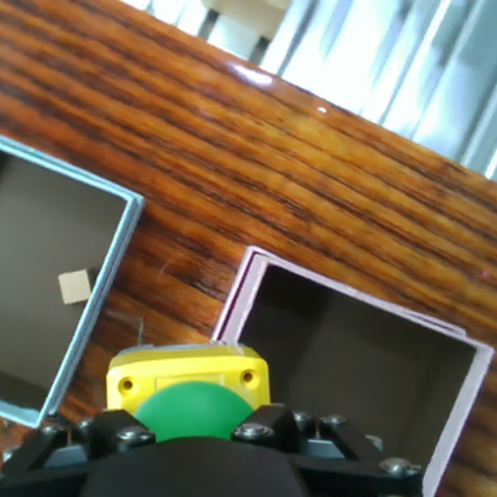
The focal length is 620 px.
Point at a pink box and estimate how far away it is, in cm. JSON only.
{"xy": [373, 363], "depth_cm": 42.6}
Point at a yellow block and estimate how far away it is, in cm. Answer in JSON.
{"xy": [127, 380], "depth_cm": 18.0}
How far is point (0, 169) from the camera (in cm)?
41.9
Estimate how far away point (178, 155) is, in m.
0.430
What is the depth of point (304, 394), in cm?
42.6
